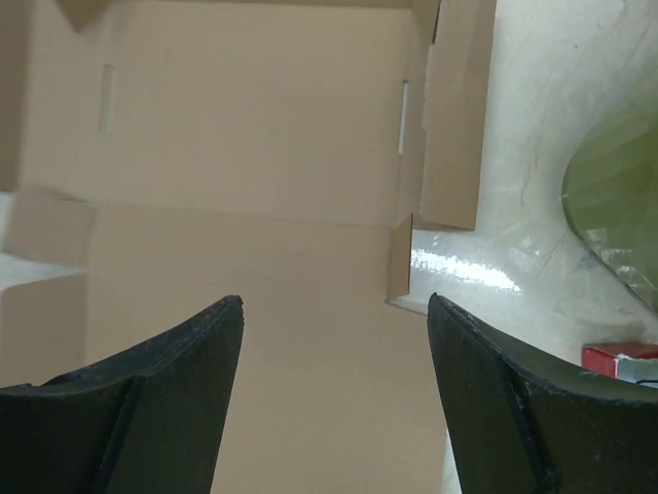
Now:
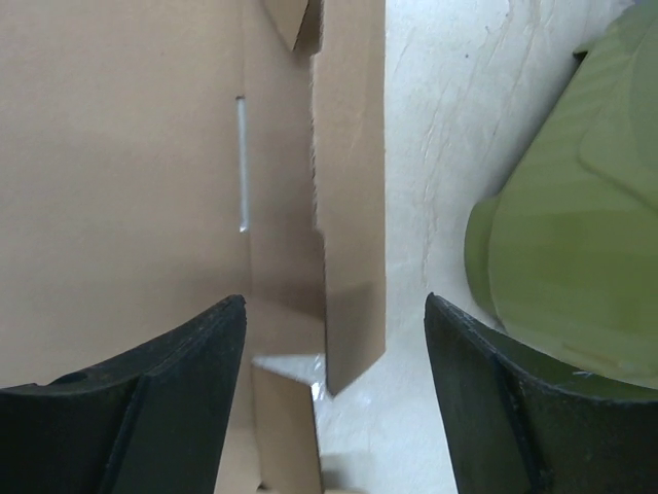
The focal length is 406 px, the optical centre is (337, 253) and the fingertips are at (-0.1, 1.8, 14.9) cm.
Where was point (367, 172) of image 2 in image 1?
[461, 110]
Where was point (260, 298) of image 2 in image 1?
[403, 194]
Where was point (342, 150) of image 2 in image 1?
[444, 94]
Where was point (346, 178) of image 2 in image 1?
[444, 109]
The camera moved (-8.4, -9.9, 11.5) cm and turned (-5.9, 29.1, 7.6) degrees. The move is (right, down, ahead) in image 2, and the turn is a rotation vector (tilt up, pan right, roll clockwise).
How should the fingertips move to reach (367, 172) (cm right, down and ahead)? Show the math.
Same point in image 1: (461, 110)
Lens distortion: small
Corrected for the turn = (461, 110) rotated by (5.9, -29.1, -7.6) degrees = (227, 61)
Parallax in x = 227 − 367 = -140 px
Pixels from centre = 227 − 337 = -110 px
Depth = (focal length × move right − pixels from centre × move ahead) / parallax = (406 × (-8.4) − (-110) × 11.5) / (-140) = (-3410.4 − (-1265)) / (-140) = -2145.4 / (-140) = 15.3 cm
Right of the camera = (x − centre x) × depth / focal length = (367 − 337) × 15.3 / 406 = 1.1 cm
Down from the camera = (y − centre y) × depth / focal length = (172 − 253) × 15.3 / 406 = -3.1 cm
From the fingertips = (right, down, depth) − fingertips = (1.1, -3.1, 15.3) − (-0.1, 1.8, 14.9) = (1.2, -4.9, 0.4) cm
Between the fingers? no
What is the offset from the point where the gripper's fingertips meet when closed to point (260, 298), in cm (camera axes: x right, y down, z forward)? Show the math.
Same point in image 1: (403, 194)
Lens distortion: small
Corrected for the turn = (403, 194) rotated by (5.9, -29.1, -7.6) degrees = (177, 151)
Parallax in y = 151 − 298 = -147 px
Pixels from centre = 151 − 253 = -102 px
Depth = (focal length × move down − pixels from centre × move ahead) / parallax = (406 × (-9.9) − (-102) × 11.5) / (-147) = (-4019.4 − (-1173)) / (-147) = -2846.4 / (-147) = 19.4 cm
Right of the camera = (x − centre x) × depth / focal length = (260 − 337) × 19.4 / 406 = -3.7 cm
Down from the camera = (y − centre y) × depth / focal length = (298 − 253) × 19.4 / 406 = 2.2 cm
From the fingertips = (right, down, depth) − fingertips = (-3.7, 2.2, 19.4) − (-0.1, 1.8, 14.9) = (-3.6, 0.4, 4.5) cm
Between the fingers? no
